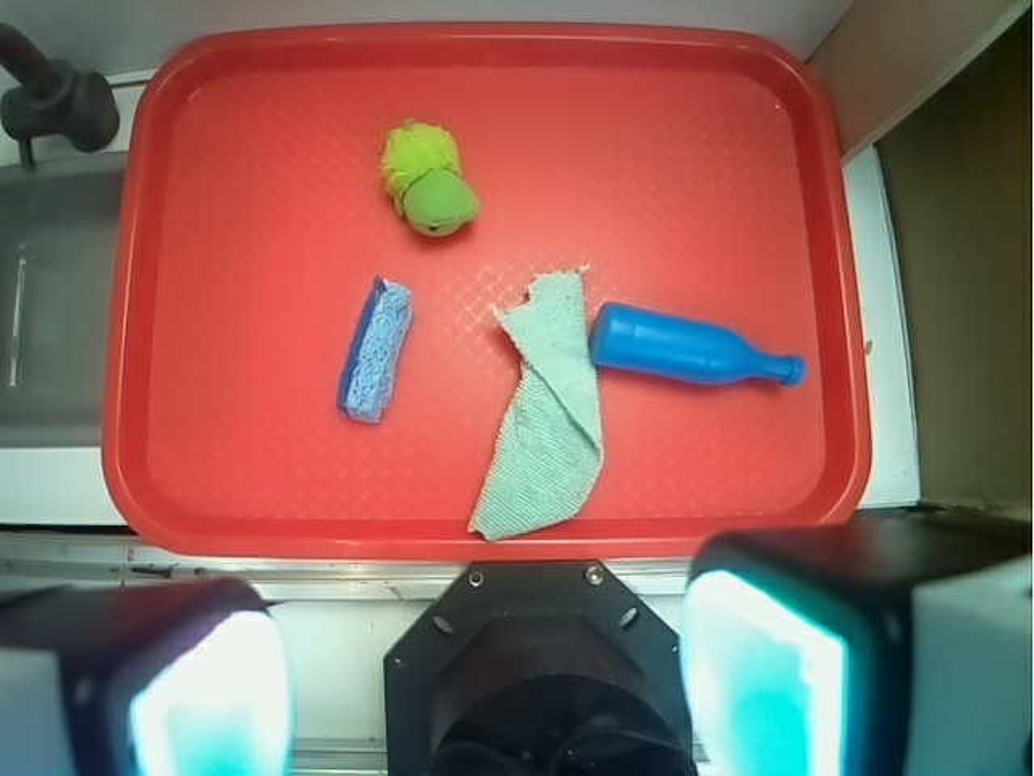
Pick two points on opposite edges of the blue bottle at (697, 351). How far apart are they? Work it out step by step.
Real span ≈ 3.4 cm
Opposite edges: (692, 384), (703, 322)
Span in pixels = √((703 - 692)² + (384 - 322)²) = 63 px
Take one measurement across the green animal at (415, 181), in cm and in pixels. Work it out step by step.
Real span ≈ 4.4 cm
Opposite edges: (388, 193), (458, 165)
Span in pixels = √((458 - 388)² + (193 - 165)²) = 75 px
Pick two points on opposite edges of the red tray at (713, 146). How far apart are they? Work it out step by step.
Real span ≈ 43.2 cm
Opposite edges: (115, 292), (857, 292)
Span in pixels = 857 - 115 = 742 px
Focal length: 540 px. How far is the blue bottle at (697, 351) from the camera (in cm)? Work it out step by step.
Distance = focal length · real span / span in pixels = 540 · 3.4 / 63 = 29.1 cm
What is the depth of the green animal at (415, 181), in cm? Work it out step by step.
Distance = focal length · real span / span in pixels = 540 · 4.4 / 75 = 31.7 cm
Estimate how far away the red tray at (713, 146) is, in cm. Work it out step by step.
Distance = focal length · real span / span in pixels = 540 · 43.2 / 742 = 31.4 cm
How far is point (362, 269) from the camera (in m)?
0.314
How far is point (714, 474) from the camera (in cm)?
30.4
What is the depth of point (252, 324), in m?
0.311
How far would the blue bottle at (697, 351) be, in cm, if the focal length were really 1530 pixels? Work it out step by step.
Distance = focal length · real span / span in pixels = 1530 · 3.4 / 63 = 82.6 cm
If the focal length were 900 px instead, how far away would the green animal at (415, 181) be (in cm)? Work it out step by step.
Distance = focal length · real span / span in pixels = 900 · 4.4 / 75 = 52.8 cm
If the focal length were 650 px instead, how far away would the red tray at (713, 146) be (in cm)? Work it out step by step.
Distance = focal length · real span / span in pixels = 650 · 43.2 / 742 = 37.8 cm
